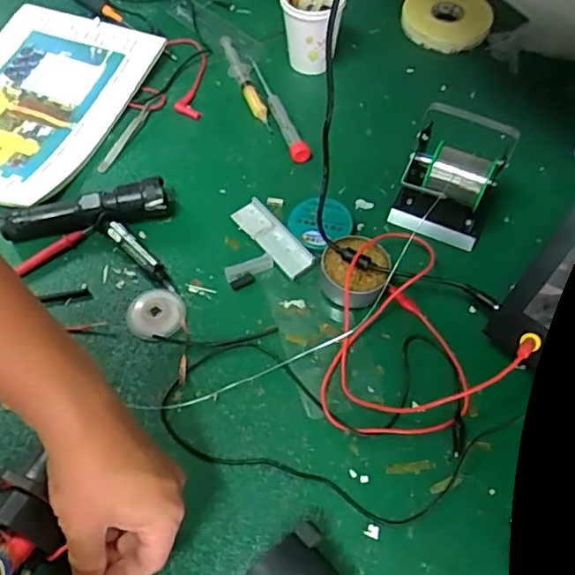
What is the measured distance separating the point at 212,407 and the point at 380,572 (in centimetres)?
18.4

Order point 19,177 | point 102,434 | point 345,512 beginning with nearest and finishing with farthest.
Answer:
point 102,434 < point 345,512 < point 19,177

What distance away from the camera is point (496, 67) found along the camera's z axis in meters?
0.734

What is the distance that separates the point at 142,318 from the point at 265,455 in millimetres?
172

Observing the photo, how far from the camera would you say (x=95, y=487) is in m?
0.340

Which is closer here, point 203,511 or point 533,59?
point 203,511

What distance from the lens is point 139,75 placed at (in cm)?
71.7

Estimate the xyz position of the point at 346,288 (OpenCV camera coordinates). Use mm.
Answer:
(53, 1, 526)

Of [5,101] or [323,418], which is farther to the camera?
[5,101]

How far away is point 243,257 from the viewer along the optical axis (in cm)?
57.8

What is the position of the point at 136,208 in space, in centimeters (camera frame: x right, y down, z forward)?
(-15.3, -8.0, 58.6)

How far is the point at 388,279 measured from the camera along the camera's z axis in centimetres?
53.0

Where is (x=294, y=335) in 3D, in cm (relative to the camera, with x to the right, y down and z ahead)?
(0.6, 4.4, 53.2)

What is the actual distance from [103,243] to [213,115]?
21.5cm

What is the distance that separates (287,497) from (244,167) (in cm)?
35.1

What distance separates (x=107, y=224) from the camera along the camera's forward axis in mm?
576

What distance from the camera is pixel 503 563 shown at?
1.425 ft

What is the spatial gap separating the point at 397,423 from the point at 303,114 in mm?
371

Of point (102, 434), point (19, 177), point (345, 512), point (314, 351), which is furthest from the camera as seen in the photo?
point (19, 177)

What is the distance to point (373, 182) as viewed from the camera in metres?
0.635

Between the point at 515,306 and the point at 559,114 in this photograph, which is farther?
the point at 559,114

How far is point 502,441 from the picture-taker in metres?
0.475

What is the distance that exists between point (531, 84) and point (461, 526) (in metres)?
0.532
